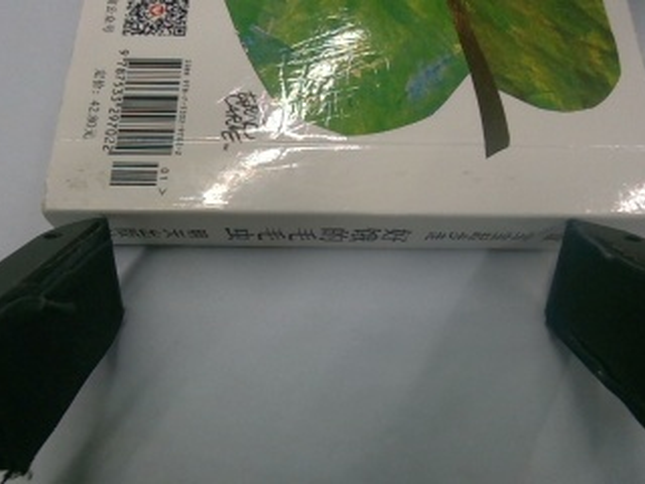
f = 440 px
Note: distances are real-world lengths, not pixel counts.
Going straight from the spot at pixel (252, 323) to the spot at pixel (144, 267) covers 3 cm.
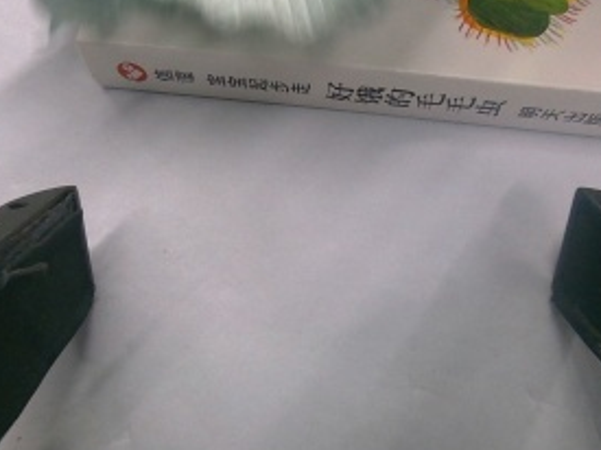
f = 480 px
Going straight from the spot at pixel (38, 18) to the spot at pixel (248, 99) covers 6 cm.
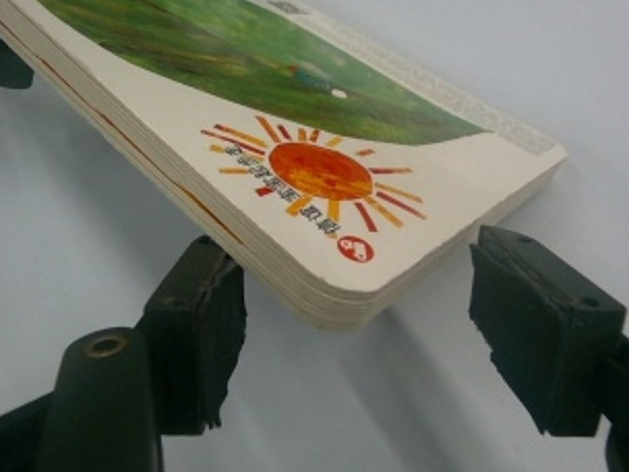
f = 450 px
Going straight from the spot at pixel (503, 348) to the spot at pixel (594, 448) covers 5 cm.
